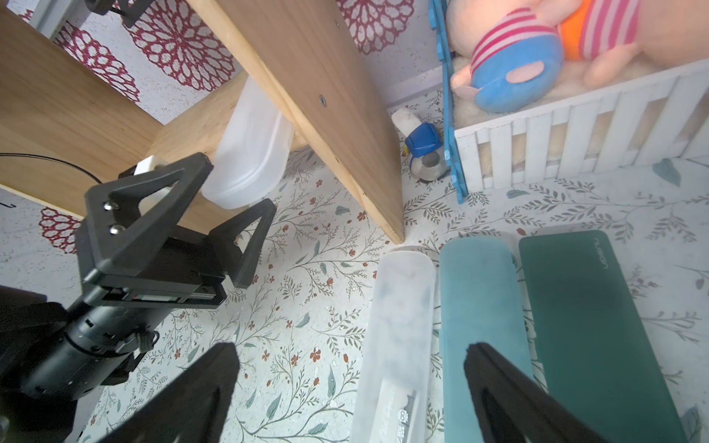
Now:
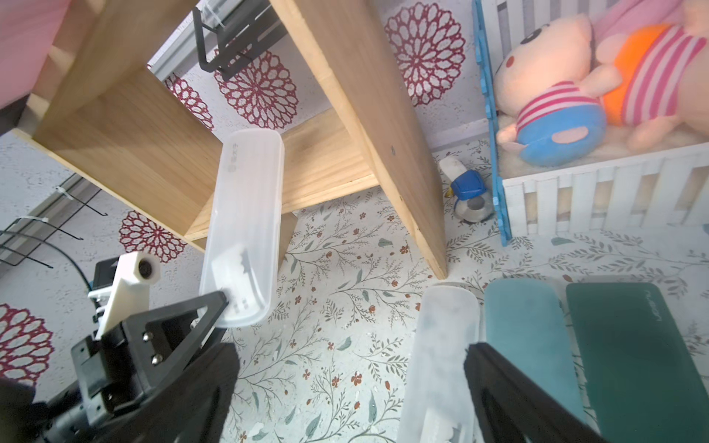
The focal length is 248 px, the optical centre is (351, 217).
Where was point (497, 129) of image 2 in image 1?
[451, 73]
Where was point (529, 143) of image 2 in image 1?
[483, 86]
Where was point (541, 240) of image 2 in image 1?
[497, 194]
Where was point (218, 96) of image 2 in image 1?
[135, 52]
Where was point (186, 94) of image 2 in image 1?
[93, 51]
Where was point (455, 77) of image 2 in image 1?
[408, 16]
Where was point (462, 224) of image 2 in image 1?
[419, 183]
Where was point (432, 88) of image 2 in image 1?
[384, 30]
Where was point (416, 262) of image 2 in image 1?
[373, 228]
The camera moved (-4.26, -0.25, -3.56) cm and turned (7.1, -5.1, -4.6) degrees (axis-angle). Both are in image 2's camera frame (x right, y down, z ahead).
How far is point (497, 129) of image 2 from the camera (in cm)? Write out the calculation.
Same point in image 1: (451, 73)
Lens distortion: small, but non-square pixels can throw off triangulation
Depth by eye ≈ 37.3 cm
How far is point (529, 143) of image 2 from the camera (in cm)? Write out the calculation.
Same point in image 1: (483, 86)
Lens distortion: small, but non-square pixels can throw off triangulation
Depth by eye ≈ 31.0 cm
